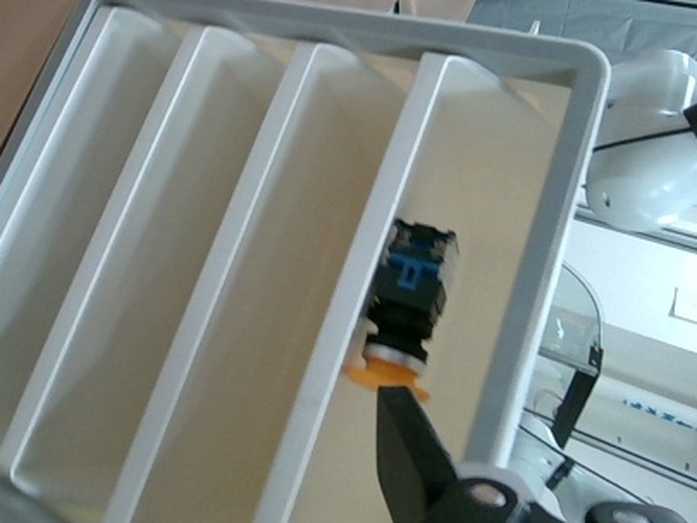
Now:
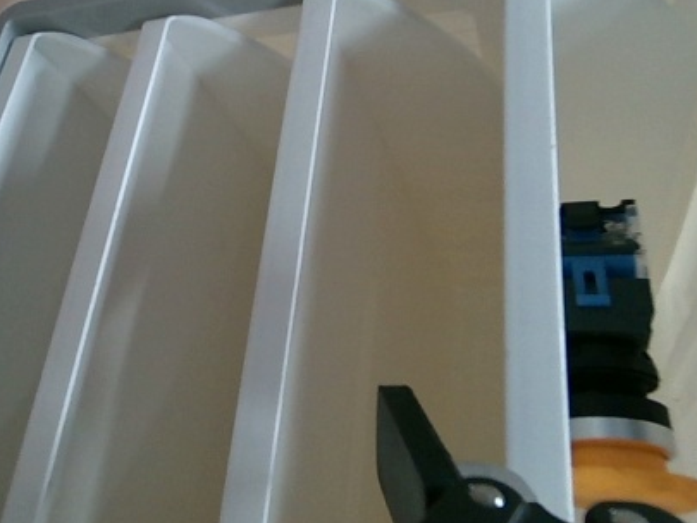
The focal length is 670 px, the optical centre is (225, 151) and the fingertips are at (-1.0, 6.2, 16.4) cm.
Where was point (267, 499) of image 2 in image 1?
[196, 346]
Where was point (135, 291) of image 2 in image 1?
[153, 200]
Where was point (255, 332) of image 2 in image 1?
[213, 252]
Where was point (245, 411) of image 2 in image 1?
[196, 295]
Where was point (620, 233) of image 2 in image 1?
[440, 249]
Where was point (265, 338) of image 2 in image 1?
[217, 257]
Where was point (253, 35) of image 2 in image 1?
[264, 47]
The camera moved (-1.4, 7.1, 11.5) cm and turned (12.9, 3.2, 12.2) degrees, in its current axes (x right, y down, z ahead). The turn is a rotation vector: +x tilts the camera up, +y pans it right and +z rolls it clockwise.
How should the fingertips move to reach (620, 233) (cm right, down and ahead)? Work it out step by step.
Match in image 1: (440, 249)
Lens distortion: small
Corrected for the turn = (440, 249) rotated by (-12.9, -3.2, -12.2) degrees = (442, 360)
Parallax in x = 442 − 620 = -178 px
Pixels from centre = 442 − 225 = 217 px
Depth = (focal length × move right − pixels from centre × move ahead) / parallax = (670 × (-1.4) − 217 × 11.5) / (-178) = (-938 − 2495.5) / (-178) = -3433.5 / (-178) = 19.3 cm
Right of the camera = (x − centre x) × depth / focal length = (620 − 225) × 19.3 / 670 = 11.4 cm
Down from the camera = (y − centre y) × depth / focal length = (233 − 151) × 19.3 / 670 = 2.4 cm
From the fingertips = (right, down, depth) − fingertips = (11.4, 2.4, 19.3) − (-1.0, 6.2, 16.4) = (12.4, -3.8, 2.9) cm
Between the fingers? no
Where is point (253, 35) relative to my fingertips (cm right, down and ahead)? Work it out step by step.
Match in image 1: (264, 47)
Lens distortion: small
Corrected for the turn = (264, 47) rotated by (-12.9, -3.2, -12.2) degrees = (220, 196)
Parallax in y = 196 − 35 = 161 px
Pixels from centre = 196 − 151 = 45 px
Depth = (focal length × move down − pixels from centre × move ahead) / parallax = (670 × 7.1 − 45 × 11.5) / 161 = (4757 − 517.5) / 161 = 4239.5 / 161 = 26.3 cm
Right of the camera = (x − centre x) × depth / focal length = (253 − 225) × 26.3 / 670 = 1.1 cm
Down from the camera = (y − centre y) × depth / focal length = (35 − 151) × 26.3 / 670 = -4.6 cm
From the fingertips = (right, down, depth) − fingertips = (1.1, -4.6, 26.3) − (-1.0, 6.2, 16.4) = (2.1, -10.8, 9.9) cm
Between the fingers? no
